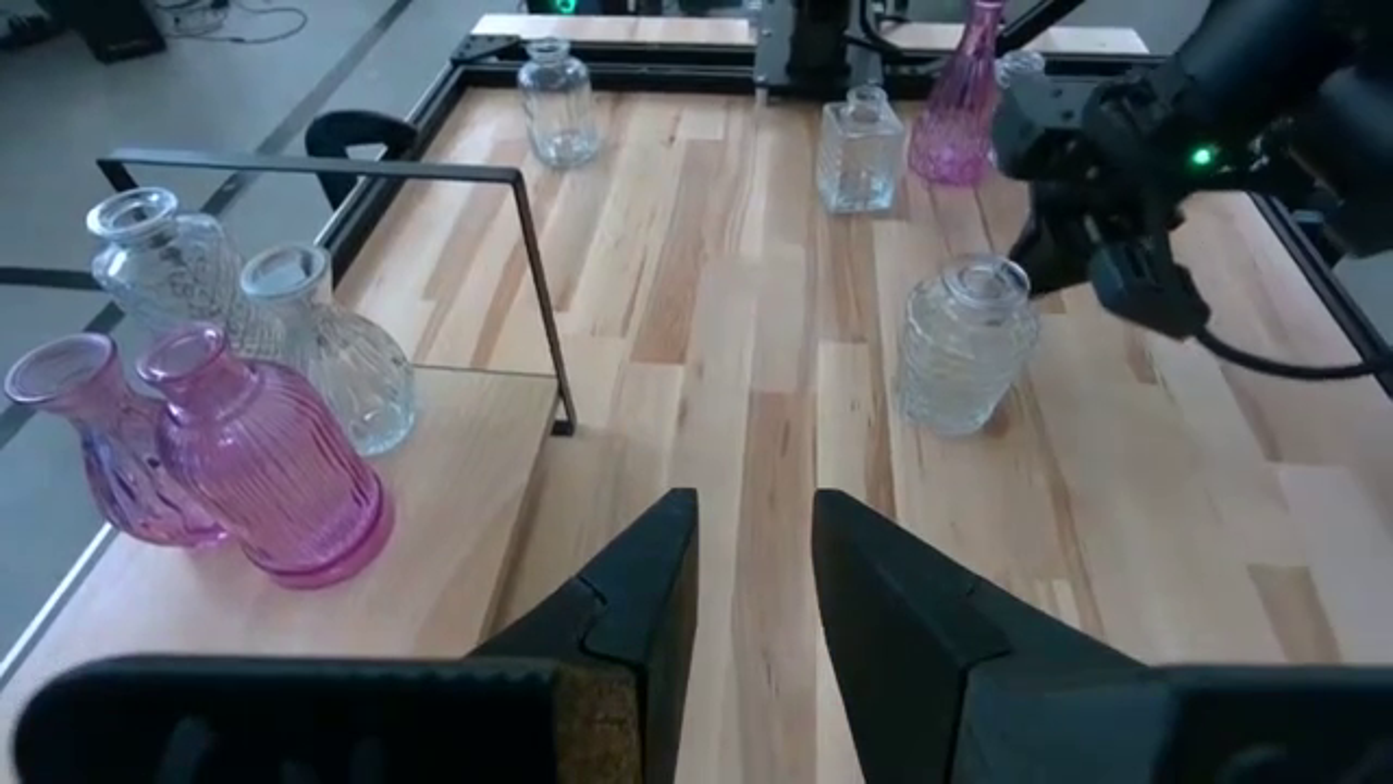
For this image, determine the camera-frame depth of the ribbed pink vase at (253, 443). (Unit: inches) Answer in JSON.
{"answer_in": 10.7}

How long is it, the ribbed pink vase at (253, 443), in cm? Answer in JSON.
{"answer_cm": 13.1}

